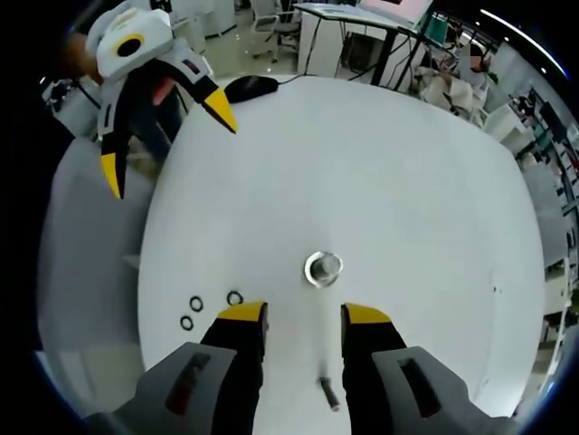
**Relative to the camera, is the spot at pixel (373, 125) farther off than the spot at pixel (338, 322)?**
yes

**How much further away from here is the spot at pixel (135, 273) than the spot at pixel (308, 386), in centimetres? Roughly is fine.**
Just about 4 cm.

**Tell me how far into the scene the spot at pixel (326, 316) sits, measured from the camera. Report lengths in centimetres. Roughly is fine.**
19 cm, roughly.

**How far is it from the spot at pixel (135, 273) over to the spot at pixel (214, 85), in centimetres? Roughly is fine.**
Somewhere around 25 cm.

